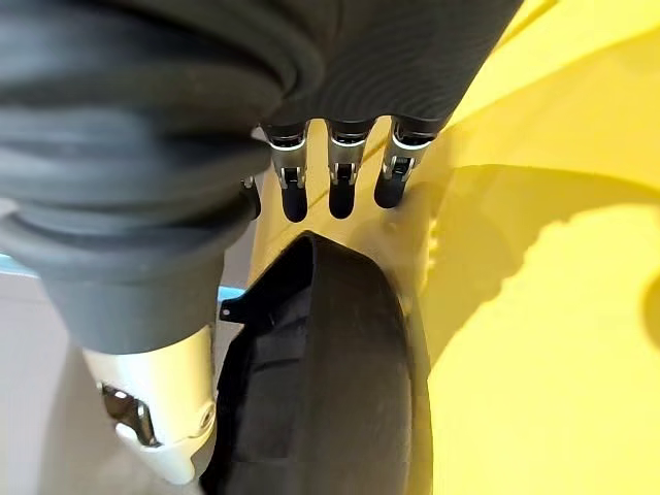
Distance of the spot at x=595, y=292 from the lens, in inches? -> 3.9
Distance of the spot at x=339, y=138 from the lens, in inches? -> 5.1
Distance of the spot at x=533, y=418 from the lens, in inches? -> 4.3
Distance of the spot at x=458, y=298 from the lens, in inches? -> 5.6
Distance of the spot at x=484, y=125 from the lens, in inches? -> 5.6
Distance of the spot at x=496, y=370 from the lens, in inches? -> 4.8
